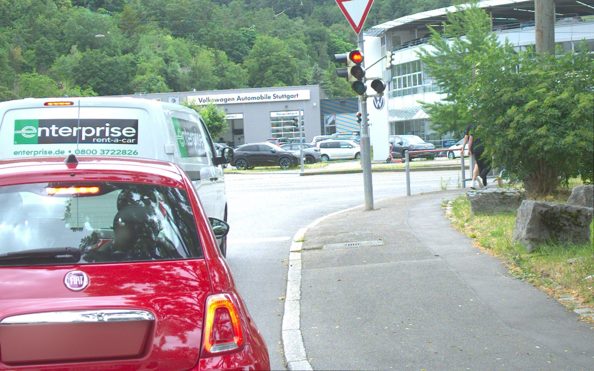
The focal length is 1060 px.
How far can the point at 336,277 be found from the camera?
36.3 feet

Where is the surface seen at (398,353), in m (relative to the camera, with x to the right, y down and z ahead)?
(0.71, 1.17, 7.26)

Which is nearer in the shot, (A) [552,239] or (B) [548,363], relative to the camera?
(B) [548,363]

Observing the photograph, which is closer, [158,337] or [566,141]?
[158,337]

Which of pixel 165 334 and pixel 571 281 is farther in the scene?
pixel 571 281

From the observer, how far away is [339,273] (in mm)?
11576

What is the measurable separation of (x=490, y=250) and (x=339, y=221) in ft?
21.1

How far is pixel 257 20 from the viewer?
36774mm

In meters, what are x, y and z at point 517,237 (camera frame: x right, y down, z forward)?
(2.72, 0.67, 12.97)

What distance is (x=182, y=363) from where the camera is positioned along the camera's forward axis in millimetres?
4139

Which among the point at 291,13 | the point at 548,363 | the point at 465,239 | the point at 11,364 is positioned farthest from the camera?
the point at 291,13

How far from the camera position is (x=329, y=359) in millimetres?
7329

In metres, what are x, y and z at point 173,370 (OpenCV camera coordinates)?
(-0.47, 0.72, 4.09)

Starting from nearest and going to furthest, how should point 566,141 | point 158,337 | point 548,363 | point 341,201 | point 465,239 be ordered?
point 158,337
point 548,363
point 465,239
point 566,141
point 341,201

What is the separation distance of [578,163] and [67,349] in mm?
15605

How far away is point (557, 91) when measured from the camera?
18.3m

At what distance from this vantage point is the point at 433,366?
6907mm

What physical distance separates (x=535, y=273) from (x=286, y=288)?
262 cm

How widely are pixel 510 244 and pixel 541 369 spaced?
578cm

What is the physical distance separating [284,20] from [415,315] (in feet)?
94.5

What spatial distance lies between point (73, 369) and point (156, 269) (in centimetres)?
52

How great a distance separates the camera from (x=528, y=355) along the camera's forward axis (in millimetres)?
7046

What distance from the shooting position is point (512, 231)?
13.6m
